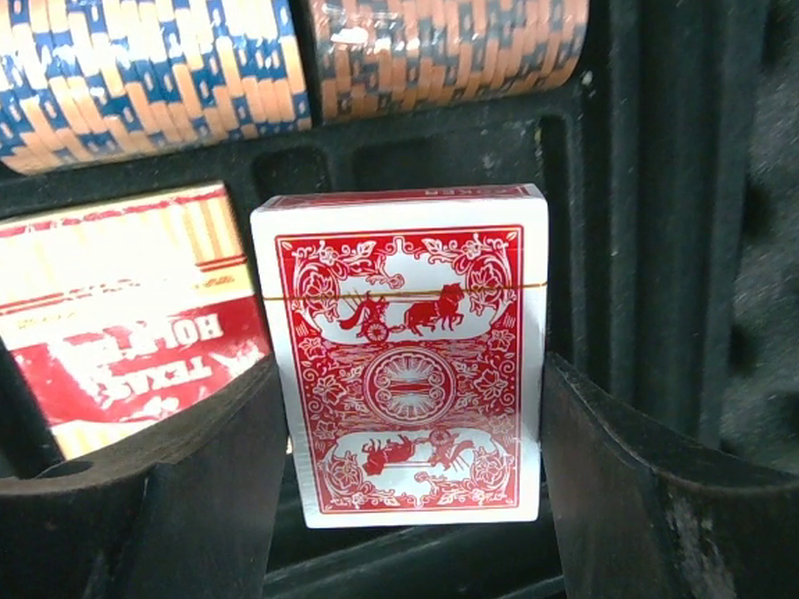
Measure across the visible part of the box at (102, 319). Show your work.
True size ≈ 6.4 cm
Opposite edges: (9, 348), (249, 276)
Size in the image = √((249 − 9)² + (348 − 276)²) = 251 px
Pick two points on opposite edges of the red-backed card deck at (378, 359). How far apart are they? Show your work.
True size ≈ 6.3 cm
Opposite edges: (279, 364), (543, 352)
Size in the image = √((543 − 279)² + (364 − 352)²) = 264 px
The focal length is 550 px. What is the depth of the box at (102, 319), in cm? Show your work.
Distance = focal length × true size ÷ size in the image = 550 × 6.4 ÷ 251 = 14.0 cm
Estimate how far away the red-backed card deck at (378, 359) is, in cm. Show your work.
Distance = focal length × true size ÷ size in the image = 550 × 6.3 ÷ 264 = 13.1 cm
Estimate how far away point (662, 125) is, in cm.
15.0
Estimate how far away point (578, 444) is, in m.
0.101
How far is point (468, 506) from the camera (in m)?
0.147
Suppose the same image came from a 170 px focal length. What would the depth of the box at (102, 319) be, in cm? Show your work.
Distance = focal length × true size ÷ size in the image = 170 × 6.4 ÷ 251 = 4.3 cm
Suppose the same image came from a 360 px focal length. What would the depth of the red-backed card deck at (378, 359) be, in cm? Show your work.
Distance = focal length × true size ÷ size in the image = 360 × 6.3 ÷ 264 = 8.6 cm
